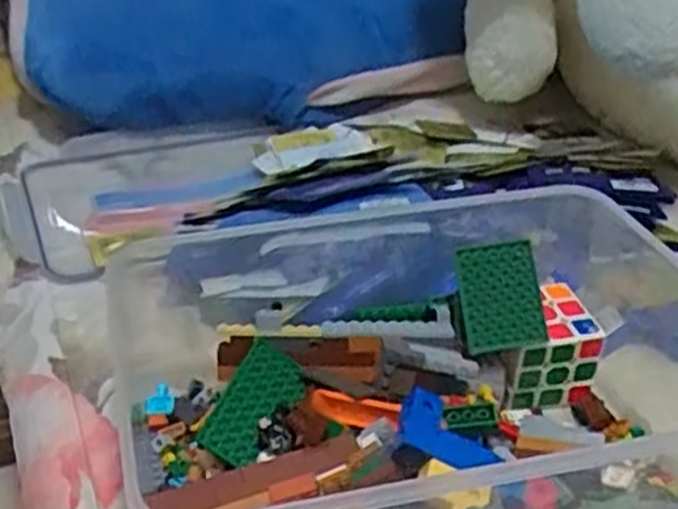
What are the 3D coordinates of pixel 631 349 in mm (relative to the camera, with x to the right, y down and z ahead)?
(201, 65, 586)

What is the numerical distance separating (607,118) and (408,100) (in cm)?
21.4

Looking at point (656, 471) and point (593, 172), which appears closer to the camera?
point (656, 471)

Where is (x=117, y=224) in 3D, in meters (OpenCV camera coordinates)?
(-0.208, -0.028, 0.777)

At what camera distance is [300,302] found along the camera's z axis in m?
0.586

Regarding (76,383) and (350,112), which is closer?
(76,383)

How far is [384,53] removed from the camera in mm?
1027

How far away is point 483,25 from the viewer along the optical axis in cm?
85.8

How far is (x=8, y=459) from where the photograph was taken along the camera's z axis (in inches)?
42.50

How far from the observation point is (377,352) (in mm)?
510

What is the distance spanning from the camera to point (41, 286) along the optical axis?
26.77 inches

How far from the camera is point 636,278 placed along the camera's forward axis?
0.574m

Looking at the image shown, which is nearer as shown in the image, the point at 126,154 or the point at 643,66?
the point at 643,66

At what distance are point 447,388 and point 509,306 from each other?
6.2 centimetres

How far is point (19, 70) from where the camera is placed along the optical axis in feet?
3.259

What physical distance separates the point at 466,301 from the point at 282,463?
0.497 feet

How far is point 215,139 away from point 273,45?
0.136 metres

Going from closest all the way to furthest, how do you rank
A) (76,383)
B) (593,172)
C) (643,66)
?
(76,383)
(643,66)
(593,172)

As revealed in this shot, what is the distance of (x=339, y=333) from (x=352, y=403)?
2.17 inches

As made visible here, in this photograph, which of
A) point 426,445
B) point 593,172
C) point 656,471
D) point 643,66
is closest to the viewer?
point 426,445

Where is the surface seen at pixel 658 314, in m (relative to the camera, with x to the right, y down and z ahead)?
(0.219, 0.041, 0.584)

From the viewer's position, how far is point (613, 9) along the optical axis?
679 millimetres

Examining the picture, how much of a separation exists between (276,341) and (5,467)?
2.407 ft
